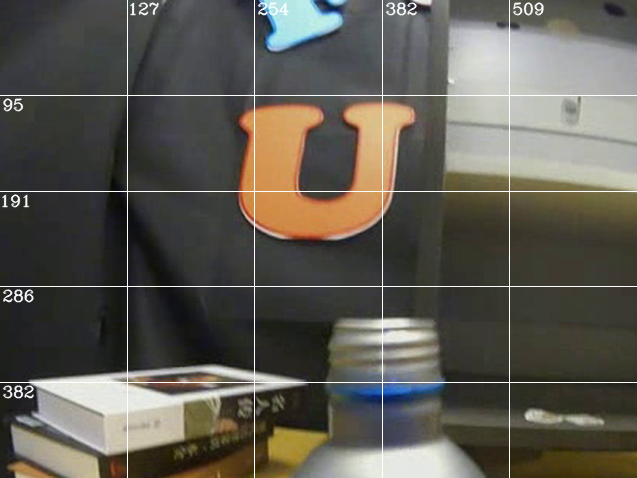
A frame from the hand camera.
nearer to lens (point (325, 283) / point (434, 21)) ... point (434, 21)
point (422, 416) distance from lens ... 98 mm
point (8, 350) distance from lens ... 672 mm
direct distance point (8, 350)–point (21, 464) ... 369 mm
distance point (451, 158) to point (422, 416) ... 263 mm
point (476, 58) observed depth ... 639 mm
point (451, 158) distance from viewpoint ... 329 mm
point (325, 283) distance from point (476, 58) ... 446 mm
